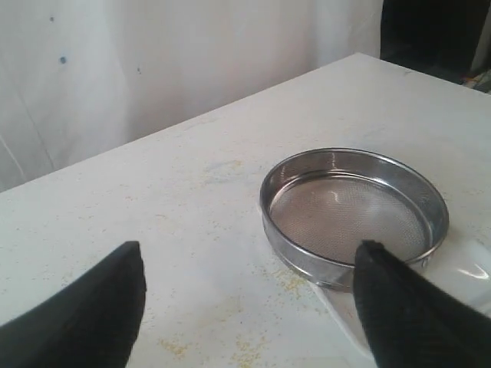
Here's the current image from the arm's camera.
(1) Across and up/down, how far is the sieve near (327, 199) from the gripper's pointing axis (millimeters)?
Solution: right: 111 millimeters and down: 149 millimeters
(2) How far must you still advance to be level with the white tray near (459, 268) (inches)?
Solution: 9.6 inches
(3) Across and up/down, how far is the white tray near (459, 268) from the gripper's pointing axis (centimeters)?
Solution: right: 22.8 centimeters and down: 17.3 centimeters
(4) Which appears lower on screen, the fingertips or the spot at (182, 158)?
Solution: the fingertips
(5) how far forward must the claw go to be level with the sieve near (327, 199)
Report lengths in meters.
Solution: 0.362 meters
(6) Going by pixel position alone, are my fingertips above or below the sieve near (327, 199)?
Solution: below
